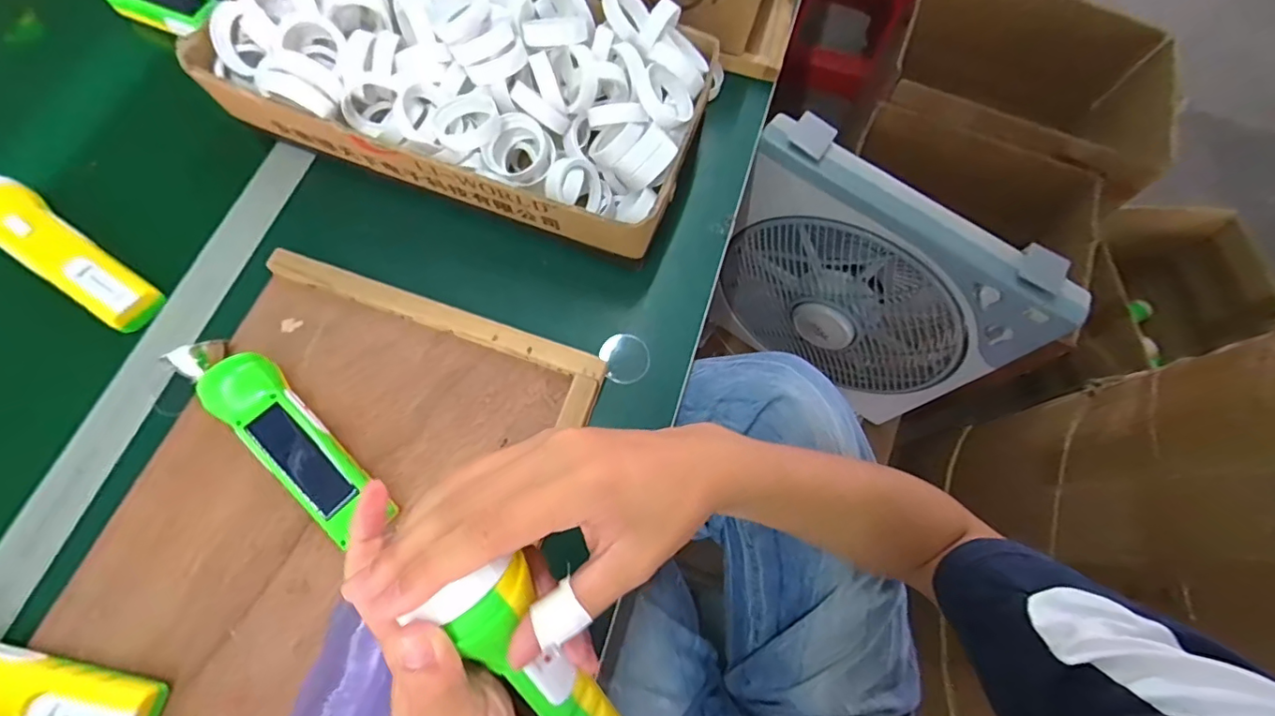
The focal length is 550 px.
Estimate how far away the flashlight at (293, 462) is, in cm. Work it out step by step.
Edge pixels: (196, 379), (349, 538)
True span ≈ 16.4 cm
Span in pixels = √((349 − 196)² + (538 − 379)²) = 221 px
Depth = focal length × true span ÷ span in pixels = 550 × 16.4 ÷ 221 = 40.8 cm
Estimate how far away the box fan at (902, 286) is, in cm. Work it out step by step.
Edge pixels: (758, 140), (1081, 325)
True span ≈ 48.2 cm
Span in pixels = √((1081 − 758)² + (325 − 140)²) = 372 px
Depth = focal length × true span ÷ span in pixels = 550 × 48.2 ÷ 372 = 71.3 cm
